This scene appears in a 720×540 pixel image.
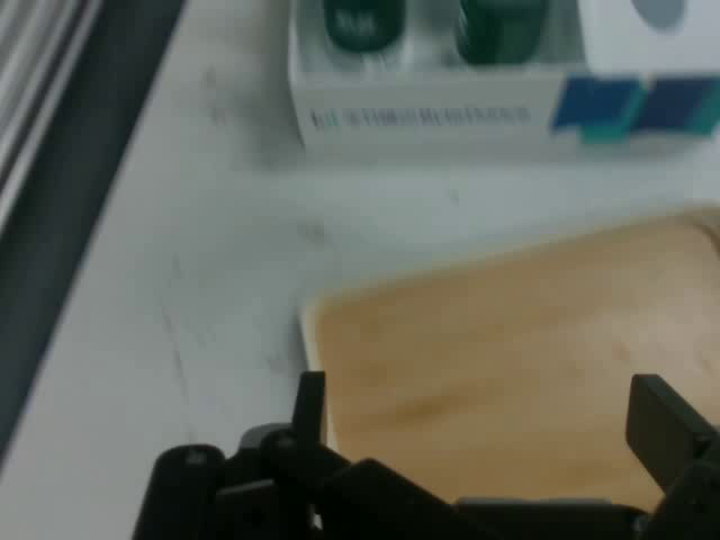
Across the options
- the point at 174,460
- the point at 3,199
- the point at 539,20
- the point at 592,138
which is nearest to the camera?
the point at 174,460

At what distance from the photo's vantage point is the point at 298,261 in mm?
480

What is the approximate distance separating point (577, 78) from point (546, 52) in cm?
6.3

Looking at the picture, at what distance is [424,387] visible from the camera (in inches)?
17.33

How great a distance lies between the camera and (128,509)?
0.427 m

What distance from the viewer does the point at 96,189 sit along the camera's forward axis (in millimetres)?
843

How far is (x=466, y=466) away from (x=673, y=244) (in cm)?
20.7

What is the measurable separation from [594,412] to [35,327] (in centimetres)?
52.3

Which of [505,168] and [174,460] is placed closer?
[174,460]

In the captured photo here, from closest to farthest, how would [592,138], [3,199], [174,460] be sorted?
1. [174,460]
2. [592,138]
3. [3,199]

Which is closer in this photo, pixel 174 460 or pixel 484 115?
pixel 174 460

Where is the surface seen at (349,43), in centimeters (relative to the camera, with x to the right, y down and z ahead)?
(-0.8, -15.9, 47.9)

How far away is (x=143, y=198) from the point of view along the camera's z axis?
1.665 feet

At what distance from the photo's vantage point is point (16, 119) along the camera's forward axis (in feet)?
2.102

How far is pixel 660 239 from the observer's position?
46.8 cm

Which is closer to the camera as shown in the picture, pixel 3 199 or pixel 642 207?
pixel 642 207

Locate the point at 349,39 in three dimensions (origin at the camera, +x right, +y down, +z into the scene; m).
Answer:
(-0.008, -0.160, 0.475)

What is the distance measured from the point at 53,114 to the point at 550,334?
54.6cm

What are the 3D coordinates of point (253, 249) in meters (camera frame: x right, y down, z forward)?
(-0.077, -0.014, 0.486)

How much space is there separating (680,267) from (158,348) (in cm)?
35.5

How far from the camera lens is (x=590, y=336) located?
0.445 m

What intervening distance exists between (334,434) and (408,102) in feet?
0.731

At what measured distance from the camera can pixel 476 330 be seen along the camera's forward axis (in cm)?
45.2
